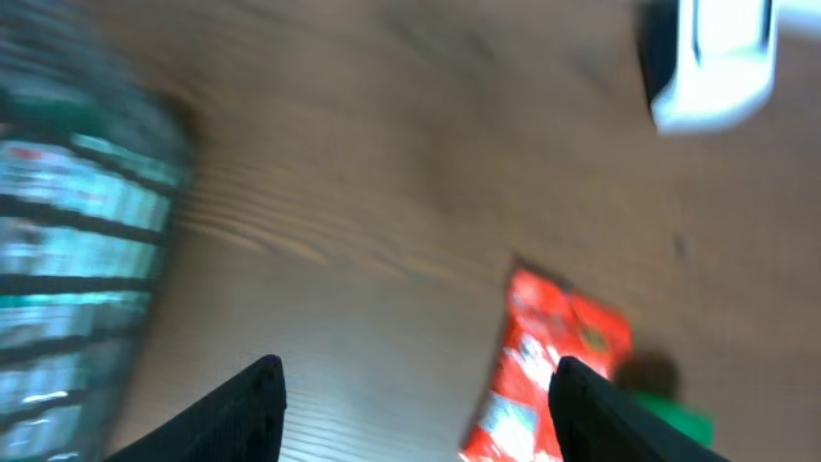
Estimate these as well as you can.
The thin red crinkly packet at (562,325) is positioned to the gripper's right.
Counting only the direction the gripper points, the thin red crinkly packet at (562,325) is ahead of the jaw tips by 8.4 in.
